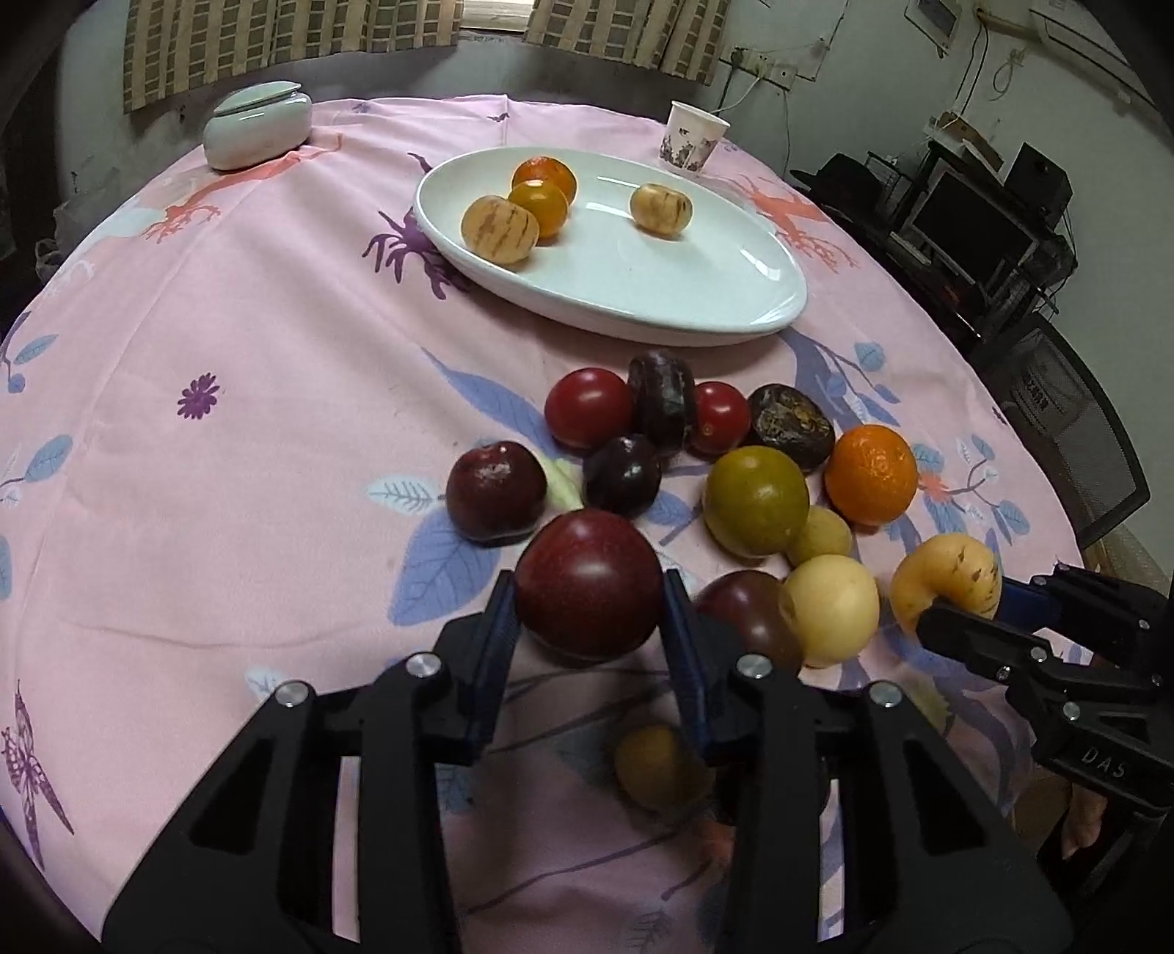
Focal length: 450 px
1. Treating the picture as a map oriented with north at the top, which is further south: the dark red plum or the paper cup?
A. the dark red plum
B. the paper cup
A.
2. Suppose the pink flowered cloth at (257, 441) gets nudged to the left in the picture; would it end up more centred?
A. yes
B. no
B.
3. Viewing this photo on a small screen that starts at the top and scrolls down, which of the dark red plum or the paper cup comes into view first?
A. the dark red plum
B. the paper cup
B.
